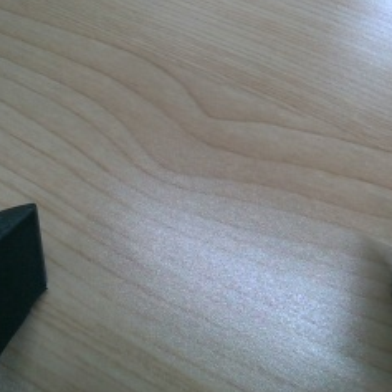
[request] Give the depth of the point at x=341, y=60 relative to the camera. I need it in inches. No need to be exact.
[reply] Roughly 5 in from the viewpoint.
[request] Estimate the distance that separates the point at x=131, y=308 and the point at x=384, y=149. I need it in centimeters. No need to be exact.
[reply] 9 cm or so.
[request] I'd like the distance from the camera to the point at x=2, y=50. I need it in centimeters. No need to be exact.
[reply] That's 13 cm.
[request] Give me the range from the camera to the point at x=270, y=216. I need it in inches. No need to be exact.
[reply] 4 in or so.
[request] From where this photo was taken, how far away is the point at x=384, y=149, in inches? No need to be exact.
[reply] Estimated at 5 in.
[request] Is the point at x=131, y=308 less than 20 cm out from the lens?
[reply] yes
